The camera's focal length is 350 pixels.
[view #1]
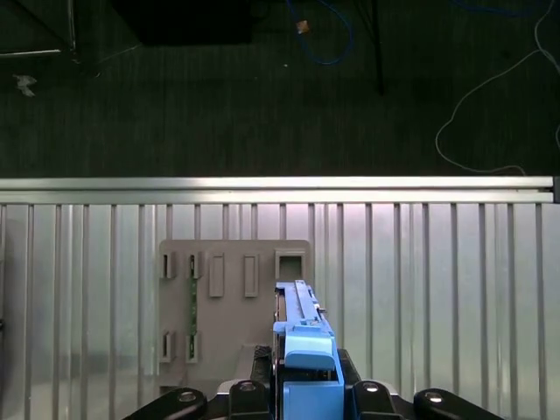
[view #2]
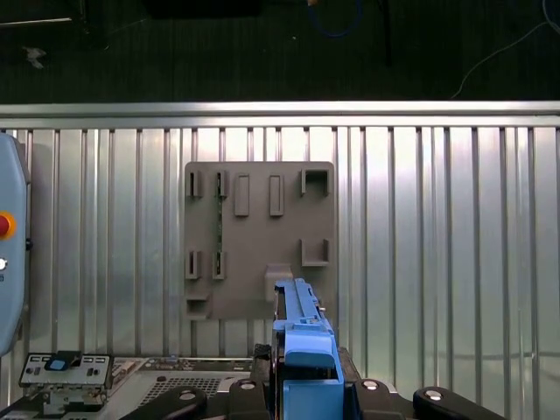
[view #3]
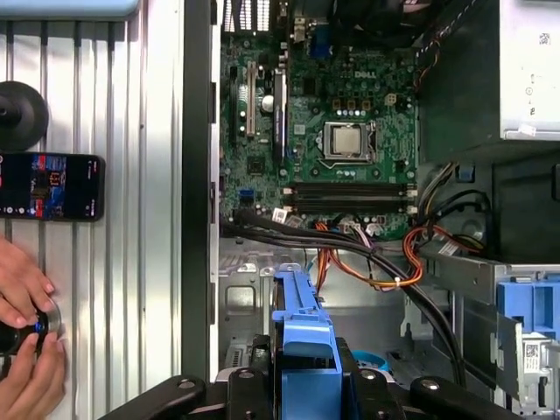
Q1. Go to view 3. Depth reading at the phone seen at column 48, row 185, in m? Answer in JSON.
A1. {"value_m": 0.40}

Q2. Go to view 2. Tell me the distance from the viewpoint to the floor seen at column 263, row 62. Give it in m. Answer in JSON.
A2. {"value_m": 1.31}

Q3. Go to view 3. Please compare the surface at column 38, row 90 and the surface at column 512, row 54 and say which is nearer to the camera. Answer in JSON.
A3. {"value": "surface at column 512, row 54"}

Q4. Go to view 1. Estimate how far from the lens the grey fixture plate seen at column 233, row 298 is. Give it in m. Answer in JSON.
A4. {"value_m": 0.47}

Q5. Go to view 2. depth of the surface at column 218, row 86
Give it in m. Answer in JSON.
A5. {"value_m": 1.31}

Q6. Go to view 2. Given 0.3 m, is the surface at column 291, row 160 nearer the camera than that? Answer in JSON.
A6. {"value": false}

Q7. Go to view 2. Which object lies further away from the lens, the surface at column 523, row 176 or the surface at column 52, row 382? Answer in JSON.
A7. {"value": "surface at column 523, row 176"}

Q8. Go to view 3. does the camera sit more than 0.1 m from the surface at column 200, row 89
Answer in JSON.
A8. {"value": true}

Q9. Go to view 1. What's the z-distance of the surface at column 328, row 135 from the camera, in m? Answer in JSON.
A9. {"value_m": 1.30}

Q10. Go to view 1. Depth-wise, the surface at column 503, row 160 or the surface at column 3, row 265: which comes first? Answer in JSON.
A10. {"value": "surface at column 3, row 265"}

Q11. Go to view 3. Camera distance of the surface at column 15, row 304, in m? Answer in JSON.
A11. {"value_m": 0.36}

